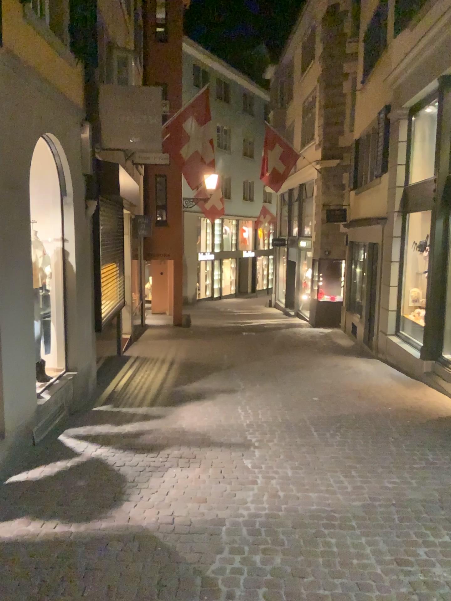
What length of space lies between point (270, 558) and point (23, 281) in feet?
9.43

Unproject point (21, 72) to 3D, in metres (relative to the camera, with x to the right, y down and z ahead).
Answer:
(-1.74, -1.89, 4.28)

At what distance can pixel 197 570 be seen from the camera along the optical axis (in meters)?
2.67

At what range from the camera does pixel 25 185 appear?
4.17m

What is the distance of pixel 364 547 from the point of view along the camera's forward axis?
2965 millimetres

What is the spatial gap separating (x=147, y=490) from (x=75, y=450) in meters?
1.06

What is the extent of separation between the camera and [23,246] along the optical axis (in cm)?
419

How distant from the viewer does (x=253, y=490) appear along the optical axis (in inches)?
145

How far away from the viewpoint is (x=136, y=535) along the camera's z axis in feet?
9.84

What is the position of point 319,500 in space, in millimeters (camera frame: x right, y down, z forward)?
(675, 1467, 3564)

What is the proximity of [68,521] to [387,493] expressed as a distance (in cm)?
227

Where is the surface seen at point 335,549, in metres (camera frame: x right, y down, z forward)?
(0.65, 1.49, 2.93)

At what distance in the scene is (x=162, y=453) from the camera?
14.4 feet

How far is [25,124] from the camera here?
429 cm

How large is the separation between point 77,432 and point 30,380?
0.82 m

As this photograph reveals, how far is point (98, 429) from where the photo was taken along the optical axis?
491 cm
